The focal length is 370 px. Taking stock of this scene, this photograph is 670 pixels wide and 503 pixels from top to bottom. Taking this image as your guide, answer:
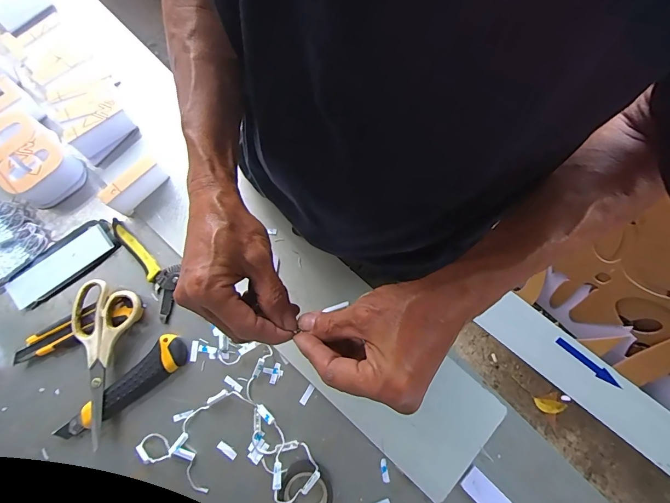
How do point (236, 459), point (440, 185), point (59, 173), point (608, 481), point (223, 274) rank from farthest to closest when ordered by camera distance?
point (608, 481) → point (59, 173) → point (236, 459) → point (440, 185) → point (223, 274)

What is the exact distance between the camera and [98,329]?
438mm

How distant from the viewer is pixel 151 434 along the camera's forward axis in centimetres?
43.7

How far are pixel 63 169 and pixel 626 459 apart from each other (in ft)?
5.253

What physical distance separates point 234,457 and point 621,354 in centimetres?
121.0

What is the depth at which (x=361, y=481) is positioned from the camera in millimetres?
431

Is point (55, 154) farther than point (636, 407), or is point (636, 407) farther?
point (636, 407)

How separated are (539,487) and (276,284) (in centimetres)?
40.7

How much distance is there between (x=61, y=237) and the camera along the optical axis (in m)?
0.495

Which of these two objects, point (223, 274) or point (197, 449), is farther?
point (197, 449)

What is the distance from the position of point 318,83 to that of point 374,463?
1.361ft

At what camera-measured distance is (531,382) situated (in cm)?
118.7

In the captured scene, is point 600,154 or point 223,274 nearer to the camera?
point 223,274

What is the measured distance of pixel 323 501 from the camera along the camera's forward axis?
415mm

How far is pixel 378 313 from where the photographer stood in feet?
0.823

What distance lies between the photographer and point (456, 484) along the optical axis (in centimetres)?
42.8

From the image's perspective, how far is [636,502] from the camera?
1.119 meters

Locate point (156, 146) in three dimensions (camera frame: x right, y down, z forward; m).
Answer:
(-0.270, -0.159, 0.554)

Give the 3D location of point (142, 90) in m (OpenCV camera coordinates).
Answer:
(-0.309, -0.258, 0.588)

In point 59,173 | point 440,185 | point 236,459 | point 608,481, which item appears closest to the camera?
point 440,185

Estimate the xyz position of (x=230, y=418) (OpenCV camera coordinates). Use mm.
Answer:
(-127, 202, 443)

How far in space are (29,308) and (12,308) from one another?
19 millimetres

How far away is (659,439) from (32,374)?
158.1cm
